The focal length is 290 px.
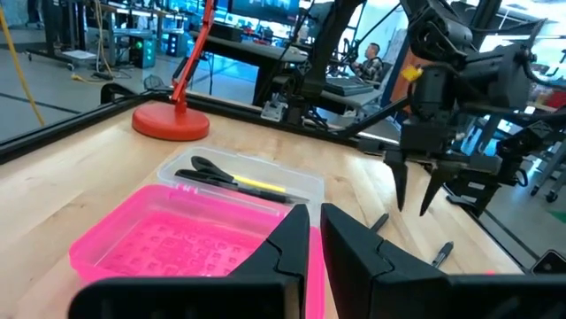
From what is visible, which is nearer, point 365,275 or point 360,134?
point 365,275

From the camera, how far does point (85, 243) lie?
251 mm

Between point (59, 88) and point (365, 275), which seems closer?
point (365, 275)

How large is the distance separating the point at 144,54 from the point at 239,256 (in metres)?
5.227

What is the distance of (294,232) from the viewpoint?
0.260ft

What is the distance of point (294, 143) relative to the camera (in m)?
0.697

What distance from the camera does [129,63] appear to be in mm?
4666

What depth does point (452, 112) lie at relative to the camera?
0.378 metres

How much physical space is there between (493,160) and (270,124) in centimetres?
51.9

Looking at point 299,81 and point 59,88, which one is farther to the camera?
point 59,88

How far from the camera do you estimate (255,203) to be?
14.64 inches

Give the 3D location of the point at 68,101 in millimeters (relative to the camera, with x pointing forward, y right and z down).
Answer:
(2998, -2295, -646)

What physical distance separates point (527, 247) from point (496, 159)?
270.6 cm

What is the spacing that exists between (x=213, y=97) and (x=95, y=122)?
1.208 feet

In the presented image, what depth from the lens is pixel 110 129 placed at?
1.733 ft

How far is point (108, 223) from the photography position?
280 millimetres

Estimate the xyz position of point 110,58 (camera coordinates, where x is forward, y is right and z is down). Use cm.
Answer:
(436.1, -268.2, -160.5)
